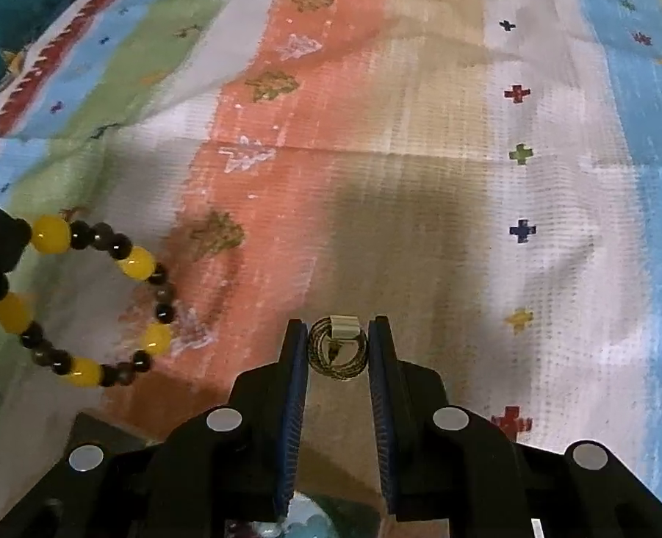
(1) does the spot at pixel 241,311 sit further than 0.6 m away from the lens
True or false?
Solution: false
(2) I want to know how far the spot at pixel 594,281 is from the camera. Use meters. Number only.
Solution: 0.225
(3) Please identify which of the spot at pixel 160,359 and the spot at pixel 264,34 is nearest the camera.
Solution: spot at pixel 160,359
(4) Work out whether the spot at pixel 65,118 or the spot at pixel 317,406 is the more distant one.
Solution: spot at pixel 65,118
